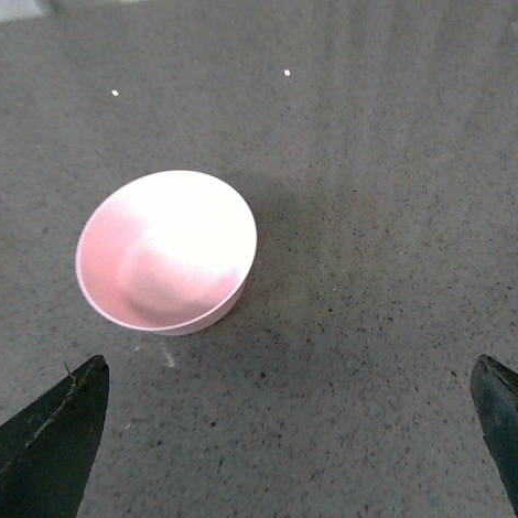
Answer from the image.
> Suppose you drive the end effector forward by 14 centimetres. Would you still come up short of the bowl at <166, 248>? Yes or no?
yes
> Is the bowl at <166, 248> leftward or rightward of the gripper?
left
